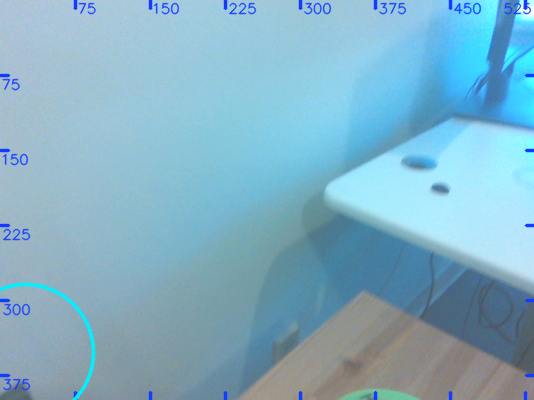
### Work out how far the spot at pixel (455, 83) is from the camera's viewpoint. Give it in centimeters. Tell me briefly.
Depth: 140.5 cm.

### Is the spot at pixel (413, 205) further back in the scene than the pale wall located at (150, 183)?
yes

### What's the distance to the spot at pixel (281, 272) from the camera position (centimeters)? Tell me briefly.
107.8 cm or so.

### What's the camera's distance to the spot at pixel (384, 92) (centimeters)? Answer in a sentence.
The camera is 114.2 cm from the spot at pixel (384, 92).

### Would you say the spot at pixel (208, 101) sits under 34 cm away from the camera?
no

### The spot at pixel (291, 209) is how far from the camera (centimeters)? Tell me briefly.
Looks like 102.6 cm.

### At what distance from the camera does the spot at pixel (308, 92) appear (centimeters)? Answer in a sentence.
I'd say 93.3 cm.

